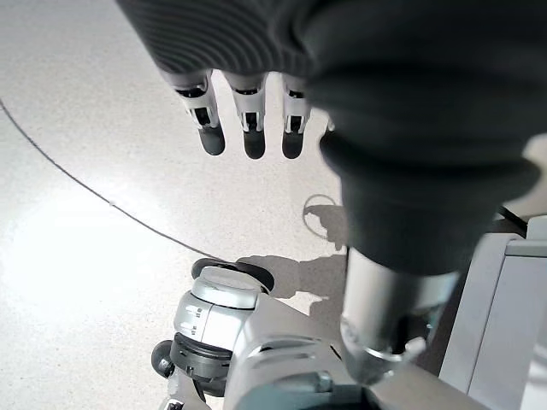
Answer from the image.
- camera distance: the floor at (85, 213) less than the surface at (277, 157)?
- Yes
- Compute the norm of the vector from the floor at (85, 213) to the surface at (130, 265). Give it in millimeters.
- 146 mm
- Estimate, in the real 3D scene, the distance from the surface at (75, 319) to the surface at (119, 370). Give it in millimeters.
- 142 mm
